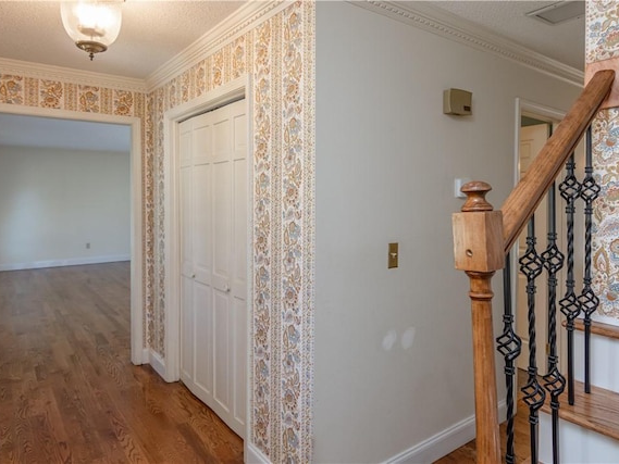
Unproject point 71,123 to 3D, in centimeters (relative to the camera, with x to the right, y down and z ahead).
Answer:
(-314, -143, 553)

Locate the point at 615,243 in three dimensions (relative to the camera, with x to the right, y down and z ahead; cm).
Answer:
(97, 4, 137)

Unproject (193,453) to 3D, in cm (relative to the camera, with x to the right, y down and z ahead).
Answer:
(-66, 125, 239)

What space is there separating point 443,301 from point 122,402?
2.29 meters

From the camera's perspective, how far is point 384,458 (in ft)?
7.00

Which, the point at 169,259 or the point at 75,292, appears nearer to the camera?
the point at 169,259

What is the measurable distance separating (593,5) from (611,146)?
1.55ft

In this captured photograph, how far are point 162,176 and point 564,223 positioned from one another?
319 centimetres

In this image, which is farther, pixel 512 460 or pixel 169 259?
pixel 169 259

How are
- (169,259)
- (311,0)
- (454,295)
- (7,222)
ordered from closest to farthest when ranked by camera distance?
(311,0), (454,295), (169,259), (7,222)

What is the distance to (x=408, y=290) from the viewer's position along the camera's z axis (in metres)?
2.20

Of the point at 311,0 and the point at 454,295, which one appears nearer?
the point at 311,0

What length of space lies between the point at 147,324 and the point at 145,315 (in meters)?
0.08

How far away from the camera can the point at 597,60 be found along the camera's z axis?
1399 mm

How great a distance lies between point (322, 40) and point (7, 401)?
125 inches

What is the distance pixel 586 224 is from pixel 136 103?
11.0ft

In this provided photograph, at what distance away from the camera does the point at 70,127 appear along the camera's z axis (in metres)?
5.86

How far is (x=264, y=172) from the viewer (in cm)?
209

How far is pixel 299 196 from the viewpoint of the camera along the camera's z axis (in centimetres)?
187

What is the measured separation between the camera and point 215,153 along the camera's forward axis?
8.82 ft

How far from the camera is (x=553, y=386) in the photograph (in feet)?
3.76

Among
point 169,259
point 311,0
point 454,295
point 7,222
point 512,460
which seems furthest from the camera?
point 7,222

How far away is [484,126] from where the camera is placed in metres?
2.52
